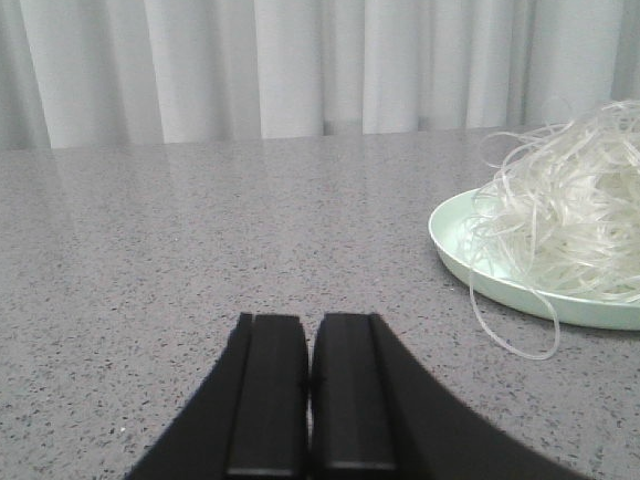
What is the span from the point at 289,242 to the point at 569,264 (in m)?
0.194

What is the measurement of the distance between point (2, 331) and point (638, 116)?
394mm

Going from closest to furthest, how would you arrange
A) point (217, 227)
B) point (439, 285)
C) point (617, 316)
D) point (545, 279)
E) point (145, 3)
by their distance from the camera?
point (617, 316), point (545, 279), point (439, 285), point (217, 227), point (145, 3)

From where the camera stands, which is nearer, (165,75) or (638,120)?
(638,120)

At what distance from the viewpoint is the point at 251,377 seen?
0.091 m

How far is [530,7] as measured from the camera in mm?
680

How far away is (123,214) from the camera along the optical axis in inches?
19.17

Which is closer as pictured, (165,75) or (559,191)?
(559,191)

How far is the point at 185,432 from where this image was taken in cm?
7.5

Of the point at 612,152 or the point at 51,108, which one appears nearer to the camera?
the point at 612,152

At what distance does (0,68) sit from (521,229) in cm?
69.4

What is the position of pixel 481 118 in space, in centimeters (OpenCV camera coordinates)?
(21.2, -15.9, 71.5)

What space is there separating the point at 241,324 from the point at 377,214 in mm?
353

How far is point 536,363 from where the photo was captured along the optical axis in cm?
26.2

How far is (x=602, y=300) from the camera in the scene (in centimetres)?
29.0

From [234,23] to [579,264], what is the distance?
1.847 ft

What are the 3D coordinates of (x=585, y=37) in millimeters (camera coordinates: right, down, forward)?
(320, -245, 658)

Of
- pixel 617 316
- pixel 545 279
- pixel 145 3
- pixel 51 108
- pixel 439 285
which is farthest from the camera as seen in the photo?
pixel 51 108

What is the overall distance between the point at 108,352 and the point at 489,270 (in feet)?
0.748

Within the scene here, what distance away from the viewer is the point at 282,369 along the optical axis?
93 millimetres

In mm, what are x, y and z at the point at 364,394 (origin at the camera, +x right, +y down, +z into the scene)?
(7, 25, 90)

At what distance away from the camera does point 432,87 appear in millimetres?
728

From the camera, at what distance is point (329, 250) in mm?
390
